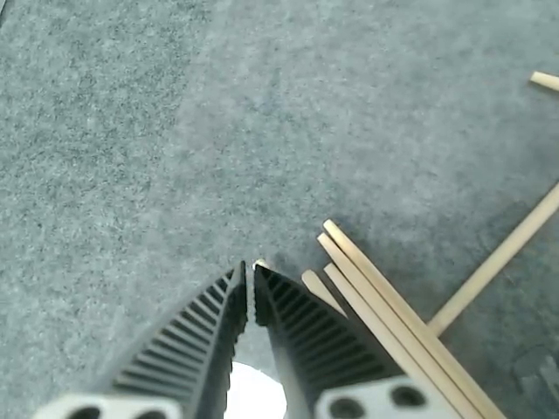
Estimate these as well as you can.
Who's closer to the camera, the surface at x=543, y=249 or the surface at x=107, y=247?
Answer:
the surface at x=543, y=249
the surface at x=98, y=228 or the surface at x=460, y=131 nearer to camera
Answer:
the surface at x=460, y=131
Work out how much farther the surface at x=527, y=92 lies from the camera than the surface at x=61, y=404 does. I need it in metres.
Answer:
around 0.077 m
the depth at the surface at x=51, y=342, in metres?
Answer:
around 0.173 m
